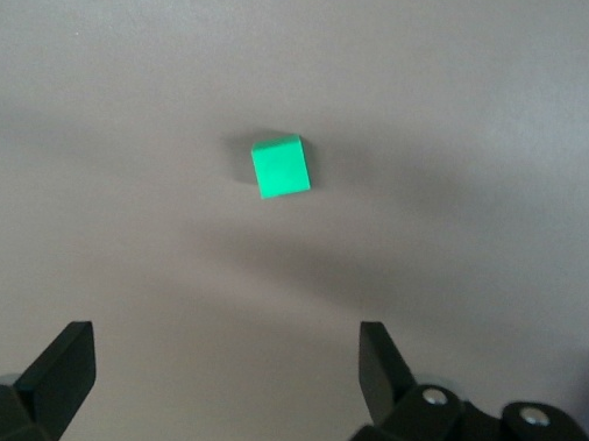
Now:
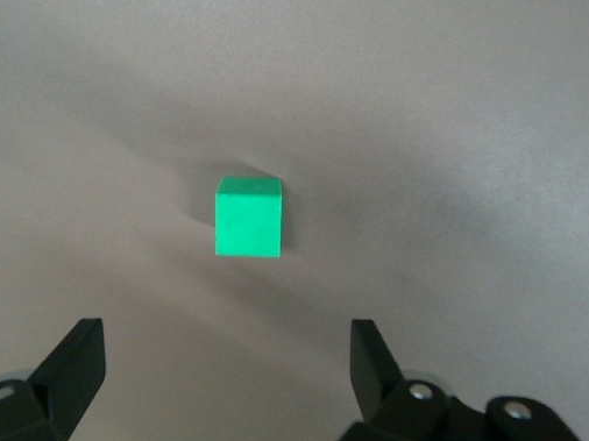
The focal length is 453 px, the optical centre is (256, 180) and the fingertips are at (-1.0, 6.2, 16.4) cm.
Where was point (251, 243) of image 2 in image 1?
[286, 182]
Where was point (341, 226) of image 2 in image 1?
[353, 163]
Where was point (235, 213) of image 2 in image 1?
[269, 161]
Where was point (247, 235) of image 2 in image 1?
[281, 177]
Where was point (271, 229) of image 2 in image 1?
[299, 168]
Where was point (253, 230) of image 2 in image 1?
[285, 172]
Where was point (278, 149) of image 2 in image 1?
[292, 112]
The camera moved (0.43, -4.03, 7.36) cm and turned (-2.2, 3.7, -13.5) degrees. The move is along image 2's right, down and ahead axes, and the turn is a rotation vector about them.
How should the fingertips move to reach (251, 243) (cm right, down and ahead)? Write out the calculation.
Match in image 1: (286, 182)
Lens distortion: small
Corrected for the turn = (286, 182) rotated by (2.2, -3.7, 13.5) degrees = (258, 168)
Disparity in y = 168 − 243 = -75 px
Pixels from centre = 168 − 180 = -12 px
Depth = (focal length × move down − pixels from centre × move ahead) ÷ disparity = (453 × (-4.03) − (-12) × 7.36) ÷ (-75) = (-1825.59 − (-88.32)) ÷ (-75) = -1737.27 ÷ (-75) = 23.2 cm
Right of the camera = (x − centre x) × depth ÷ focal length = (251 − 256) × 23.2 ÷ 453 = -0.3 cm
Down from the camera = (y − centre y) × depth ÷ focal length = (243 − 180) × 23.2 ÷ 453 = 3.2 cm
From the fingertips = (right, down, depth) − fingertips = (-0.3, 3.2, 23.2) − (-1.0, 6.2, 16.4) = (0.7, -3.0, 6.8) cm
Is that point where the fingertips would close? no
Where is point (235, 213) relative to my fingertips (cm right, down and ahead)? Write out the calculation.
Match in image 1: (269, 161)
Lens distortion: small
Corrected for the turn = (269, 161) rotated by (2.2, -3.7, 13.5) degrees = (246, 144)
Disparity in y = 144 − 213 = -69 px
Pixels from centre = 144 − 180 = -36 px
Depth = (focal length × move down − pixels from centre × move ahead) ÷ disparity = (453 × (-4.03) − (-36) × 7.36) ÷ (-69) = (-1825.59 − (-264.96)) ÷ (-69) = -1560.63 ÷ (-69) = 22.6 cm
Right of the camera = (x − centre x) × depth ÷ focal length = (235 − 256) × 22.6 ÷ 453 = -1.0 cm
Down from the camera = (y − centre y) × depth ÷ focal length = (213 − 180) × 22.6 ÷ 453 = 1.6 cm
From the fingertips = (right, down, depth) − fingertips = (-1.0, 1.6, 22.6) − (-1.0, 6.2, 16.4) = (0.0, -4.6, 6.2) cm
Is that point where the fingertips would close? no
